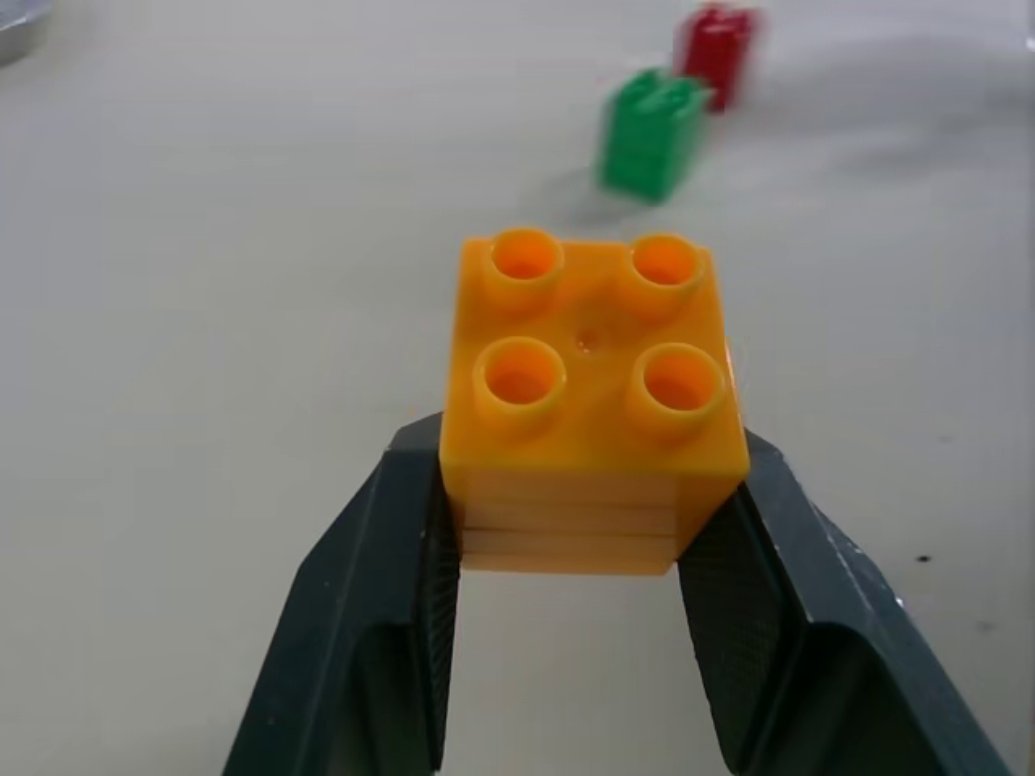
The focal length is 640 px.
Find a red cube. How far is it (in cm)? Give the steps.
Pixel: (717, 36)
Opposite edges: (678, 42), (743, 62)
Size in the image = √((743 - 678)² + (62 - 42)²) = 68 px
Physical size ≈ 3.2 cm
Distance from the camera = focal length × physical size / size in the image = 640 × 3.2 / 68 = 30.1 cm
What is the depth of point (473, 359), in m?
0.077
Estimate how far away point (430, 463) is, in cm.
7.6
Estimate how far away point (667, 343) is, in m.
0.077
